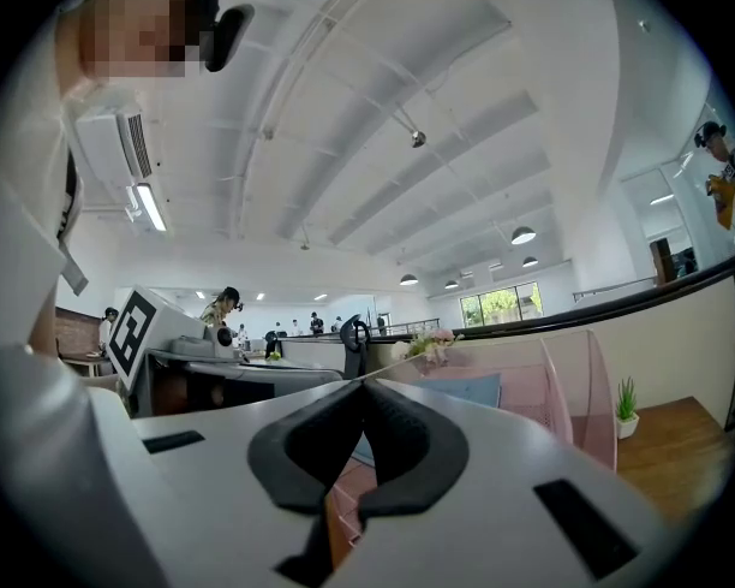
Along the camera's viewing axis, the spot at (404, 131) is 2.11 metres out.
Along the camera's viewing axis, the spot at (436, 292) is 5.96 metres out.
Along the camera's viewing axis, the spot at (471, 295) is 5.40 metres out.
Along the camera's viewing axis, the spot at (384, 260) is 5.88 metres out.
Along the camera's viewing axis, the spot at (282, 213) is 3.57 metres out.
